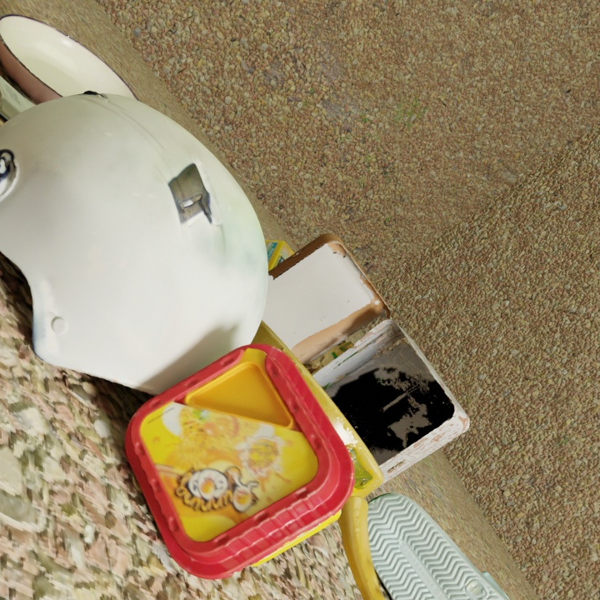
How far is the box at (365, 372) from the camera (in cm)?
82.0
